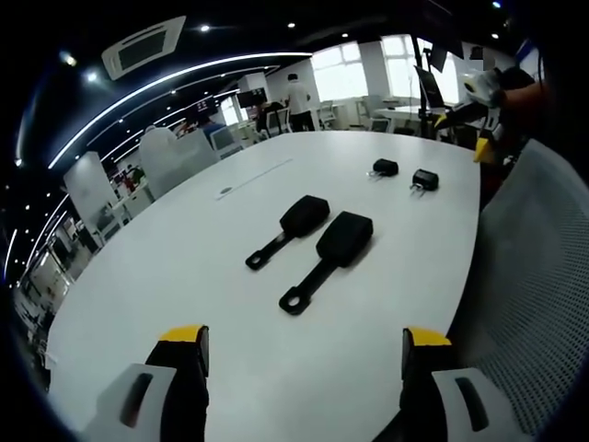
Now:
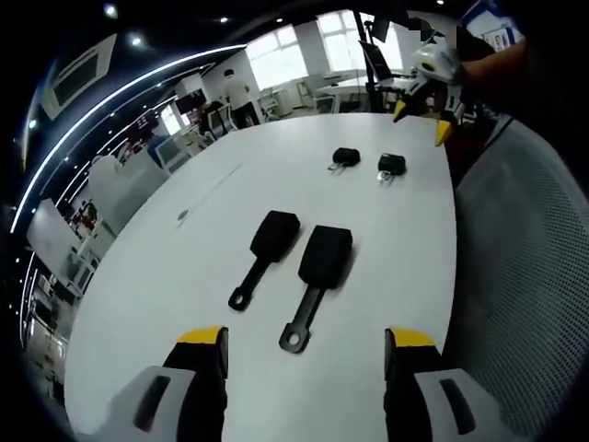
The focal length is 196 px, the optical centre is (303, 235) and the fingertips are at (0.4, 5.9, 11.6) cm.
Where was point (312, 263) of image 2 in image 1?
[330, 241]
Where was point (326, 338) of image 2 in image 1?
[327, 307]
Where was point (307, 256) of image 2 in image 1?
[327, 234]
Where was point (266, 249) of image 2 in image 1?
[293, 225]
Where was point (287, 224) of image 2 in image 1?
[318, 208]
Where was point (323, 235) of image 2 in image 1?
[346, 220]
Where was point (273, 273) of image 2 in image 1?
[294, 246]
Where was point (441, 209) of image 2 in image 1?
[464, 222]
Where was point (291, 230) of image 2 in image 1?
[320, 214]
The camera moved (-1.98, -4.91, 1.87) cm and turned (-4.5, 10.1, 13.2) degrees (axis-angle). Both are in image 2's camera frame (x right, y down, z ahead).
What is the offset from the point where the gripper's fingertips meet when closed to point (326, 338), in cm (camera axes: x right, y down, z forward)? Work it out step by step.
In image 1: (327, 307)
Lens distortion: too large to triangulate
Depth by eye ≈ 18.4 cm
Right of the camera ≈ 2.4 cm
Down from the camera ≈ 10.8 cm
Offset = (right, down, depth) - fingertips = (2.4, 10.8, 18.4) - (0.4, 5.9, 11.6) = (2.0, 4.9, 6.8) cm
Between the fingers? no
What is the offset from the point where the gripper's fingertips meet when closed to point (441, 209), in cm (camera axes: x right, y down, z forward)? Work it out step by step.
In image 1: (464, 222)
Lens distortion: too large to triangulate
Depth by eye ≈ 24.7 cm
Right of the camera ≈ 21.4 cm
Down from the camera ≈ -4.0 cm
Offset = (right, down, depth) - fingertips = (21.4, -4.0, 24.7) - (0.4, 5.9, 11.6) = (21.0, -9.9, 13.1) cm
Between the fingers? no
